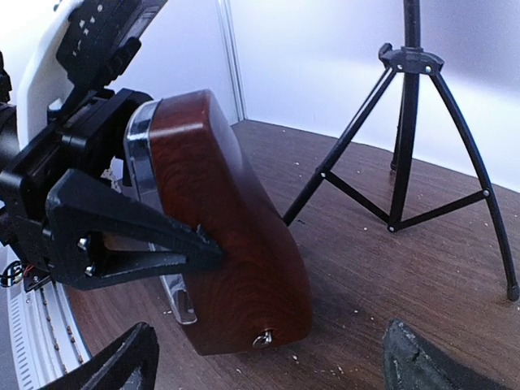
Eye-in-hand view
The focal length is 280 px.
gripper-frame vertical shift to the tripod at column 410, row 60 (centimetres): up 11.9
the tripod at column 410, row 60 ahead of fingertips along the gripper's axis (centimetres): 21.1
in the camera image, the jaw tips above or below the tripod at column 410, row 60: below
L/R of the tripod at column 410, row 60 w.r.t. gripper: right
